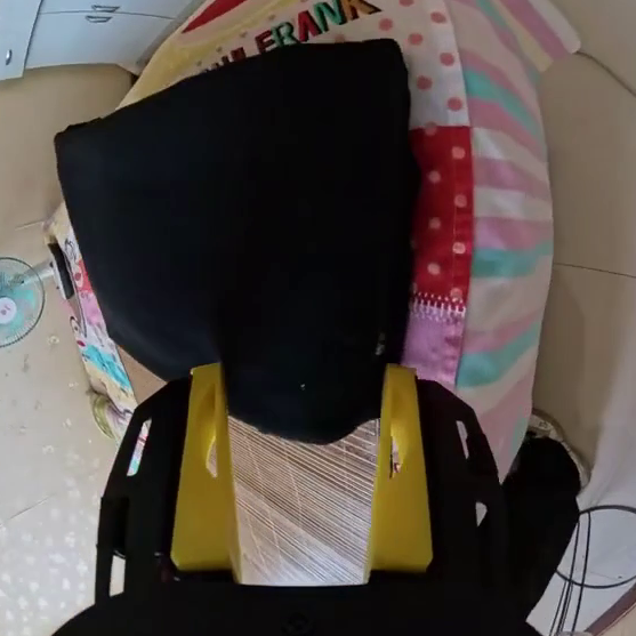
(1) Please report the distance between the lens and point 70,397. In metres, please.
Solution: 1.287 m.
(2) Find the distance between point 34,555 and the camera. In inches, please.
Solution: 41.4 in.
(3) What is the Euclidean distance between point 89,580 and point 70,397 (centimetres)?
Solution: 133.5 cm.
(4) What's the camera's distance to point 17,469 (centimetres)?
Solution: 105.7 cm.
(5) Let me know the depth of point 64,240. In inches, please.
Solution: 34.9 in.
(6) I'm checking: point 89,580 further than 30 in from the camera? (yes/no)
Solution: Yes.
